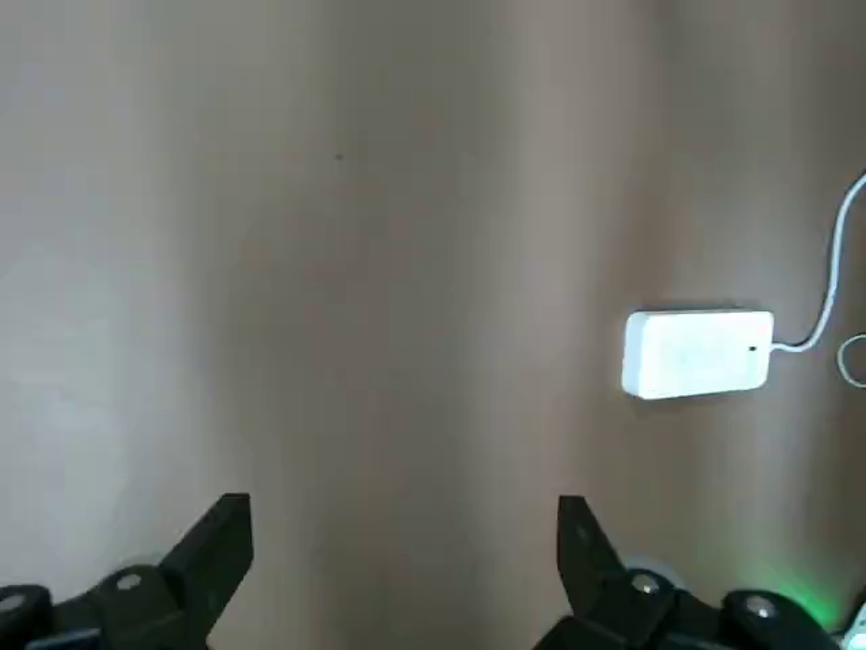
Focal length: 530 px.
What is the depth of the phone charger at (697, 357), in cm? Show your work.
True span ≈ 8.7 cm
Edge pixels: (696, 312), (698, 394)
Span in pixels = sqrt((698 - 696)^2 + (394 - 312)^2) = 82 px
Depth = focal length * true span / span in pixels = 530 * 8.7 / 82 = 56.2 cm
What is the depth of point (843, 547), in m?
0.740
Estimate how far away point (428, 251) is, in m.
0.445
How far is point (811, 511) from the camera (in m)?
0.701
